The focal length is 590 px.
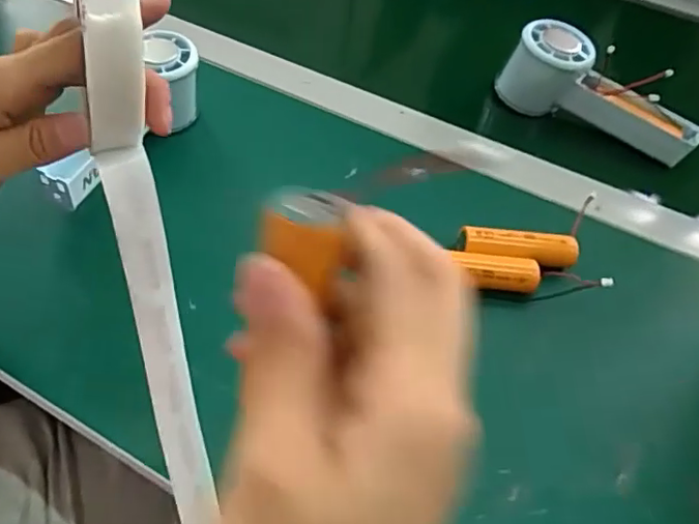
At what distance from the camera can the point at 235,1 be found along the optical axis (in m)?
1.171

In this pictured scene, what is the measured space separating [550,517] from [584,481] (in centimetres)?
3.0

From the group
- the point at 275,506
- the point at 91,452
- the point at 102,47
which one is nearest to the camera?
the point at 275,506

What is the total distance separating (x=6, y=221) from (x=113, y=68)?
225 millimetres

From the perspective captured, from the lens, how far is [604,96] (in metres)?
0.490

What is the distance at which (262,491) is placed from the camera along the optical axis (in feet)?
0.429

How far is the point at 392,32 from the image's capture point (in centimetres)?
119.6

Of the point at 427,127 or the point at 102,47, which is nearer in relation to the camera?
the point at 102,47

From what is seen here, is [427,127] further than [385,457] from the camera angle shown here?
Yes

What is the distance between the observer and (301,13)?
1173 mm

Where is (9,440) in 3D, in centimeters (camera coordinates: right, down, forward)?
(-26.4, 13.9, 43.8)

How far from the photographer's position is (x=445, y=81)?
4.224ft

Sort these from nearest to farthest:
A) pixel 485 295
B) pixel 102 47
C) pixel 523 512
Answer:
pixel 102 47 < pixel 523 512 < pixel 485 295

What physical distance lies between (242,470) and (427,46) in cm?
120.3

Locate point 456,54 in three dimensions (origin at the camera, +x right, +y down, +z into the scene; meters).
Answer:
(0.212, -0.428, 1.214)

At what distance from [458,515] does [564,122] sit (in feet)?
1.148

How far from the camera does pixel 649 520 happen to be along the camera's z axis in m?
0.344

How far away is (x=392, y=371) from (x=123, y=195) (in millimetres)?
138

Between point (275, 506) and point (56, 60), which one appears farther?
point (56, 60)

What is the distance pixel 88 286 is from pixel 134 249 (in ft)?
0.531

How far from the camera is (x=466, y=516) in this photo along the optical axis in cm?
32.4

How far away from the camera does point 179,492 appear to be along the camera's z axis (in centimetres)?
29.3

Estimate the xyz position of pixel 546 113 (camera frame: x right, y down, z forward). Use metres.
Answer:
(0.164, -0.129, 0.525)
